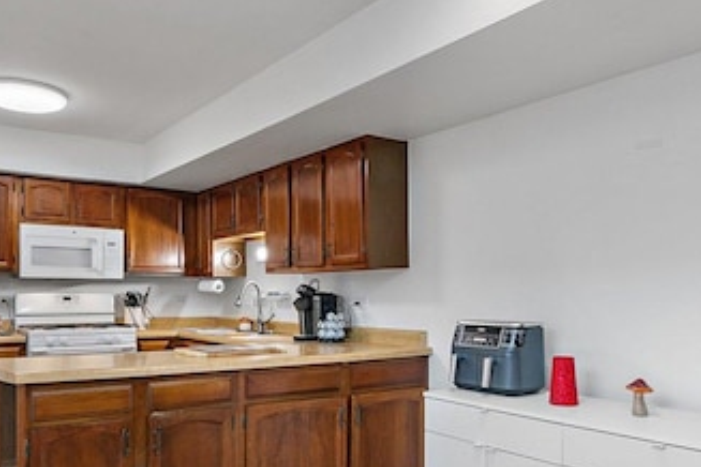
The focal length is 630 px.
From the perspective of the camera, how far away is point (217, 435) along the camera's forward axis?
288 cm

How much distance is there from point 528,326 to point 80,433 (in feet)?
6.38

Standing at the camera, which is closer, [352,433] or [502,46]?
[502,46]

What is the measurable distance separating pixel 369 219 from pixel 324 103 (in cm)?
83

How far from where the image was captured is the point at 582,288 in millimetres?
2939

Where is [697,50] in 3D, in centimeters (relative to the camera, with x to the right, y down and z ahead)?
(133, -69, 255)

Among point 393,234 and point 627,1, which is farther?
point 393,234

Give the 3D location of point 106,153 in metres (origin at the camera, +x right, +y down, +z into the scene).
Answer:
(-1.96, -0.63, 5.13)

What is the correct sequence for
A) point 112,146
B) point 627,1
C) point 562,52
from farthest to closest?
point 112,146 → point 562,52 → point 627,1

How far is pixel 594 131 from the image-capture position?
9.61 feet

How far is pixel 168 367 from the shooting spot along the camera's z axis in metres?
2.72

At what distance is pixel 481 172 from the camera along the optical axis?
3.48m

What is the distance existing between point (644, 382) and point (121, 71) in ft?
10.0

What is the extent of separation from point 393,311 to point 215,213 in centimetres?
209

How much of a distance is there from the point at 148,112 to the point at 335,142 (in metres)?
1.39

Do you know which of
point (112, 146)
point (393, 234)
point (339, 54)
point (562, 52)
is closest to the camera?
point (562, 52)

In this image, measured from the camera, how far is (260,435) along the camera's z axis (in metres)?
3.01

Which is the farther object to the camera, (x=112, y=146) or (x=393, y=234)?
(x=112, y=146)

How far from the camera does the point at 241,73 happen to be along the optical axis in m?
3.64

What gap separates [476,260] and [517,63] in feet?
3.82

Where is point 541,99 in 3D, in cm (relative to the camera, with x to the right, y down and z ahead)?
(92, -63, 317)

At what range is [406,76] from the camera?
9.08 feet

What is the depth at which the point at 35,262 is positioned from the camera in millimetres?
4722
